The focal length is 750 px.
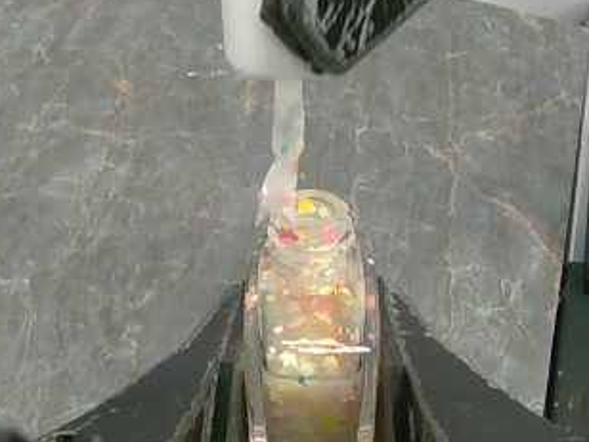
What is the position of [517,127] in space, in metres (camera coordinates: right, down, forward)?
(0.185, -0.078, 0.614)

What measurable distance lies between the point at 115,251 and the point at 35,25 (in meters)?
0.28

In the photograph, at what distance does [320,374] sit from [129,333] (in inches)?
14.30

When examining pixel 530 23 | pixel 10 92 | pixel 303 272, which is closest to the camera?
pixel 303 272

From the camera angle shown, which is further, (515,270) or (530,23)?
(530,23)

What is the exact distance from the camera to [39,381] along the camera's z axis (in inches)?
17.04

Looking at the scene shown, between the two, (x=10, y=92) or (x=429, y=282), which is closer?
(x=429, y=282)

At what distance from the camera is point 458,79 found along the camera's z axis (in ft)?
2.15

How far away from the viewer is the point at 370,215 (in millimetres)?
536

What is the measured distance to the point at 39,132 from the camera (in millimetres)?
573

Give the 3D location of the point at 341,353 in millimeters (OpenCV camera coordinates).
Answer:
(7, 20, 112)

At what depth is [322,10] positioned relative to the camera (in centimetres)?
8.3

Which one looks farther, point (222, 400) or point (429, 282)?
point (429, 282)

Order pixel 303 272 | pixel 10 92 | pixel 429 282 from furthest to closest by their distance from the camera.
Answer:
1. pixel 10 92
2. pixel 429 282
3. pixel 303 272

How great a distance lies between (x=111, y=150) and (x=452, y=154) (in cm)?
26.1

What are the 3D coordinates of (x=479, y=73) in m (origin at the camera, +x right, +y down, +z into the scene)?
(0.165, -0.132, 0.662)

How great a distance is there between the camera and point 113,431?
0.08 m

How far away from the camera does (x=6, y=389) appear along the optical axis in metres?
0.43

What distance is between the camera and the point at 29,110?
1.935ft

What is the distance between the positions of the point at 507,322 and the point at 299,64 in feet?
1.38

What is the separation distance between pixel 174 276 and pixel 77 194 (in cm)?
10.3

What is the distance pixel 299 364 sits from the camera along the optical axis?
112mm

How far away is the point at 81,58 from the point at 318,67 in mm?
592
